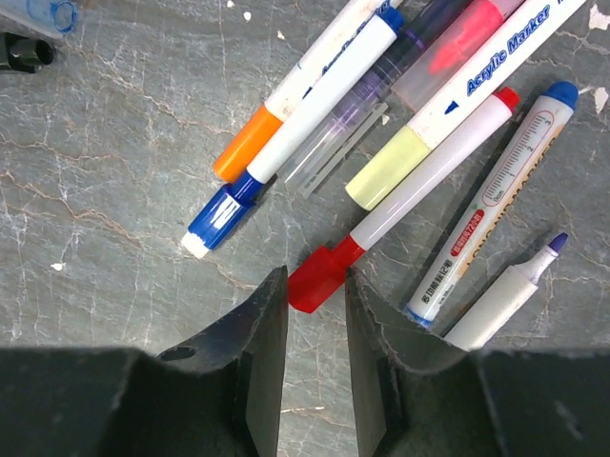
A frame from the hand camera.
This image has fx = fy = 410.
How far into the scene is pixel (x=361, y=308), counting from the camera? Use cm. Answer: The camera is 10.2 centimetres from pixel (x=361, y=308).
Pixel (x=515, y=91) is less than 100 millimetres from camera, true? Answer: No
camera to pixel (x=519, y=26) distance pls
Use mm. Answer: About 122 millimetres.
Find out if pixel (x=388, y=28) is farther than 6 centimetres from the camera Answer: Yes
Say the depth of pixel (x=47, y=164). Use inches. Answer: 6.8 inches from the camera.
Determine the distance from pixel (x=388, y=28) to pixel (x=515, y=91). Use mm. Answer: Straight line: 50 millimetres.
